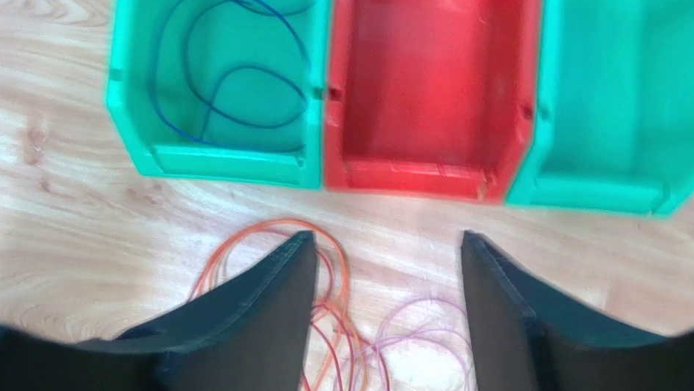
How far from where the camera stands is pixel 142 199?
0.354 metres

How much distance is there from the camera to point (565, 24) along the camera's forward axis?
0.339 metres

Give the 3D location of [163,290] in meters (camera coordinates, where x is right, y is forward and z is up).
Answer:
(-0.131, 0.354, -0.068)

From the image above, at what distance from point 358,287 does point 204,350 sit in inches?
11.47

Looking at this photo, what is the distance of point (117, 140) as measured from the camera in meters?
0.354

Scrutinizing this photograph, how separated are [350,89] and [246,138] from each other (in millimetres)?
83

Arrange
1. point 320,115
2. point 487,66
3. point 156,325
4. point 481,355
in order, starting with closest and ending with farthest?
point 156,325 < point 481,355 < point 320,115 < point 487,66

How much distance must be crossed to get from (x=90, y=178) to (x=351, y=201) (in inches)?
7.38

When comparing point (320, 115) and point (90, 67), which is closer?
point (320, 115)

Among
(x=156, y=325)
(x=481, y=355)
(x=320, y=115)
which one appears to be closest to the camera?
(x=156, y=325)

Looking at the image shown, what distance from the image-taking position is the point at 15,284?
0.358m

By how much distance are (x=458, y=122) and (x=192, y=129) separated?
191mm

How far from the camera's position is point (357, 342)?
34.8 centimetres

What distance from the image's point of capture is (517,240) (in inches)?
13.62

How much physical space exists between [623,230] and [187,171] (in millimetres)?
315

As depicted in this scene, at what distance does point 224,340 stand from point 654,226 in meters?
0.371

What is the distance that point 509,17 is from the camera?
303 mm

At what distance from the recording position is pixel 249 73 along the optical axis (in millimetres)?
349

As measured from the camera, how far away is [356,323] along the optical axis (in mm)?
350

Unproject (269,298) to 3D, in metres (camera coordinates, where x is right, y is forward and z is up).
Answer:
(-0.015, 0.094, -0.020)

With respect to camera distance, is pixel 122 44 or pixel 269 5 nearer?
pixel 122 44

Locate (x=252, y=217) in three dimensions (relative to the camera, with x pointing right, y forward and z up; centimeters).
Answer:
(-6.8, 35.2, -1.6)
